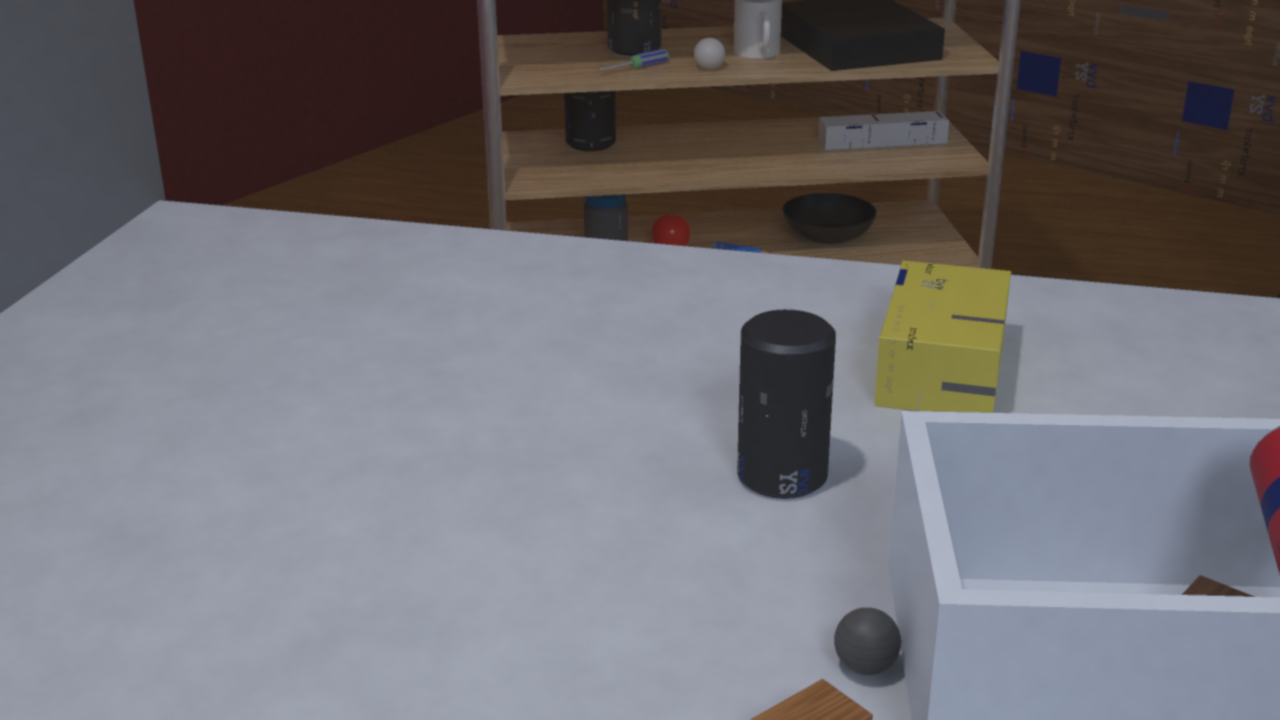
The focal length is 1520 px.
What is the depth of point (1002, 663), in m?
0.791
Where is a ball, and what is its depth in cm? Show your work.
Pixel: (867, 641)
Opposite edges: (867, 607), (867, 674)
Span in pixels = 674 - 607 = 67 px
Physical span ≈ 3.9 cm
Distance from the camera = focal length * physical span / span in pixels = 1520 * 3.9 / 67 = 88.5 cm
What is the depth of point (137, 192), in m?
1.567
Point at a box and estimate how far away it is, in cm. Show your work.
Pixel: (942, 339)
Opposite edges: (881, 331), (1002, 345)
Span in pixels = sqrt((1002 - 881)^2 + (345 - 331)^2) = 122 px
Physical span ≈ 9.2 cm
Distance from the camera = focal length * physical span / span in pixels = 1520 * 9.2 / 122 = 114.6 cm
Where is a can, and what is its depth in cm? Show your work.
Pixel: (785, 402)
Opposite edges: (783, 498), (788, 309)
Span in pixels = sqrt((788 - 783)^2 + (498 - 309)^2) = 189 px
Physical span ≈ 13.4 cm
Distance from the camera = focal length * physical span / span in pixels = 1520 * 13.4 / 189 = 107.8 cm
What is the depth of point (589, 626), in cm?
95.6
